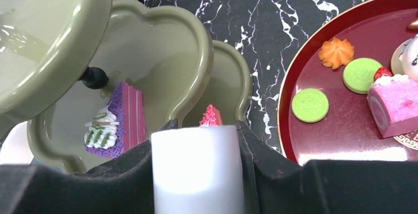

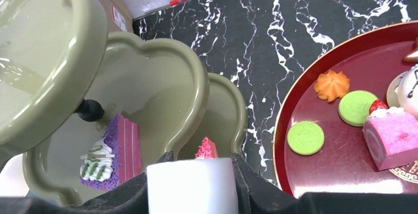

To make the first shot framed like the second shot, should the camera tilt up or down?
up
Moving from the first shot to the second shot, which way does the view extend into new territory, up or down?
up
